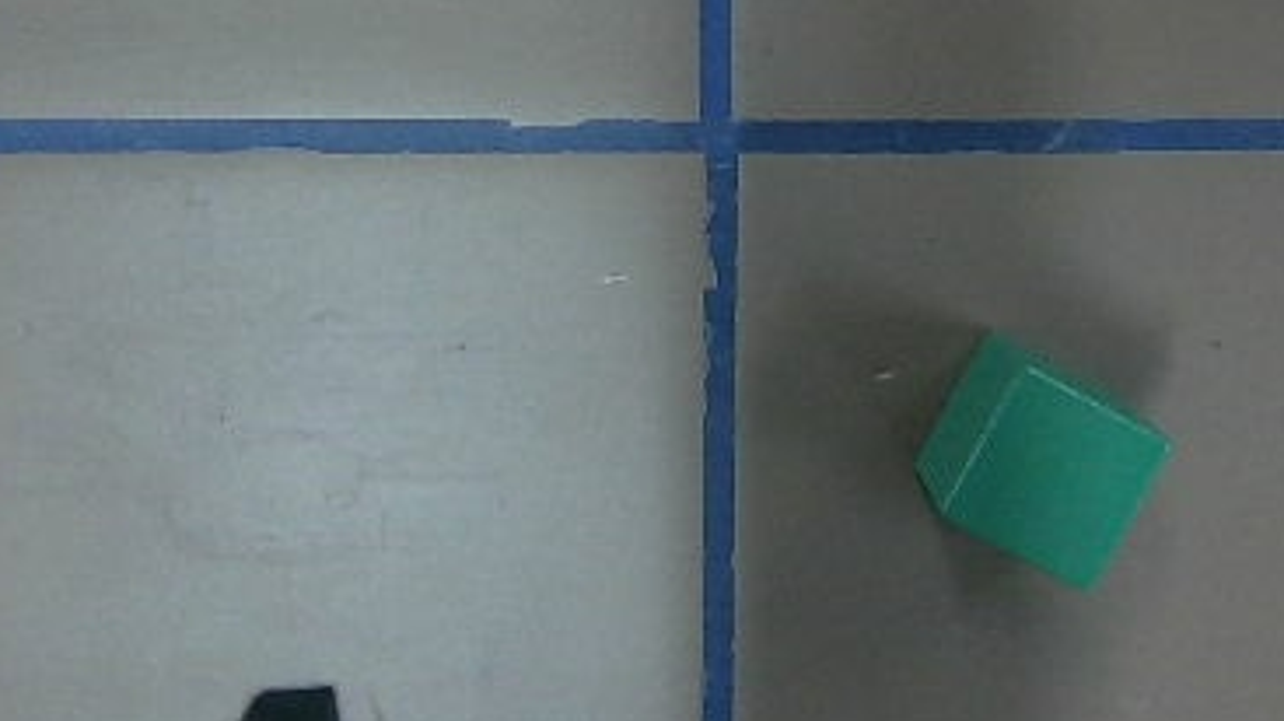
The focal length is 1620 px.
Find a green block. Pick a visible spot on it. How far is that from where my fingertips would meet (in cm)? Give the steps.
Where the fingertips would meet: pixel (824, 714), depth ≈ 16.0 cm
Green block: pixel (1044, 467), depth ≈ 45.1 cm
Forward = object depth − fingertip depth = 45.1 − 16.0 = 29.1 cm
Right of the fingertips ≈ 8.4 cm
Down from the fingertips ≈ 3.5 cm
Total distance = √(forward² + right² + down²) = √(29.1² + 8.4² + 3.5²) = 30.5 cm
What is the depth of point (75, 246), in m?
0.489
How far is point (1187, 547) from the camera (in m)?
0.507
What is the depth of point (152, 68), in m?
0.485
